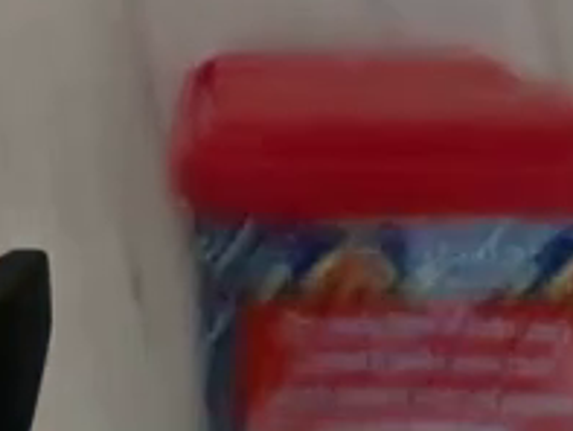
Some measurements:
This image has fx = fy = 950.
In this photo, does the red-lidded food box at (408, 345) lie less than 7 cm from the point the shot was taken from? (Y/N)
N
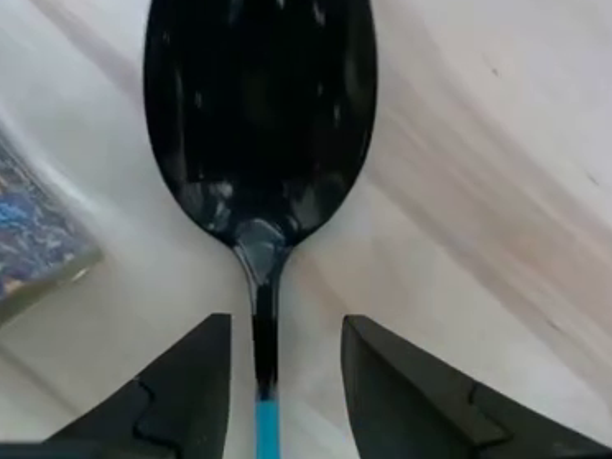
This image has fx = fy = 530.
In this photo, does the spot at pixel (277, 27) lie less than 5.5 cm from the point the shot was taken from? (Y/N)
N
